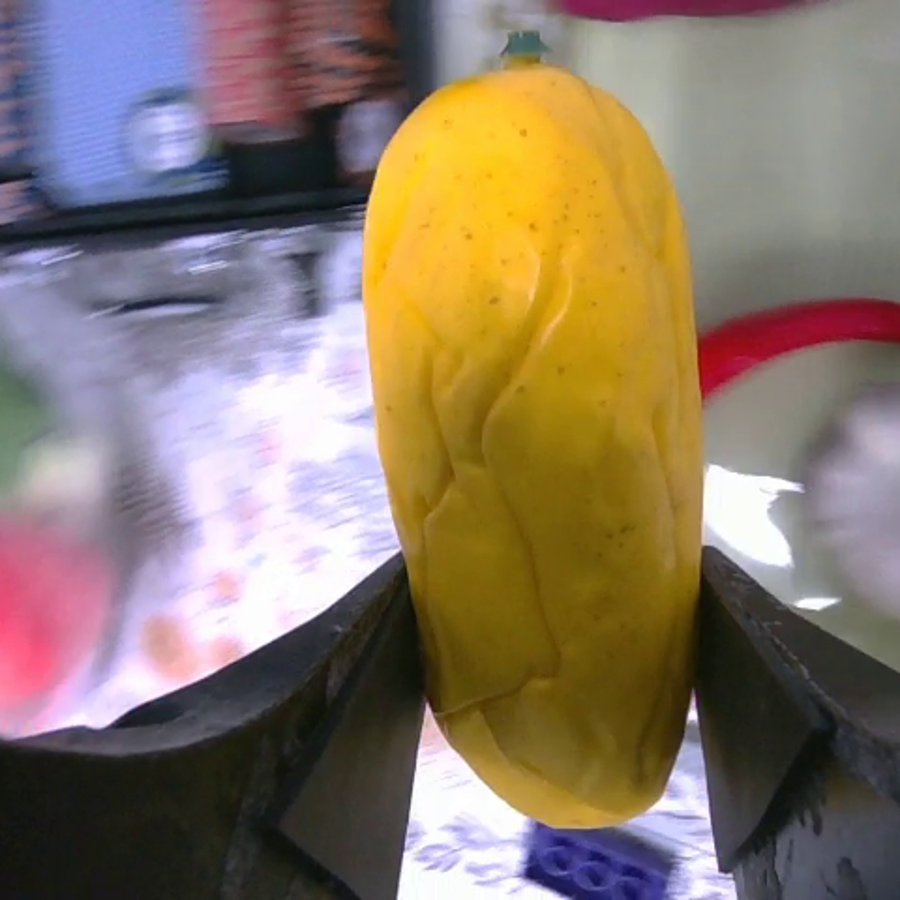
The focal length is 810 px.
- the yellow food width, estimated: 4.4 cm.
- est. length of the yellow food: 10.8 cm.
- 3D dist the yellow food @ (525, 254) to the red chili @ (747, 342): 19.1 cm.
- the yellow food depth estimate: 9.6 cm.
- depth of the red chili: 27.5 cm.
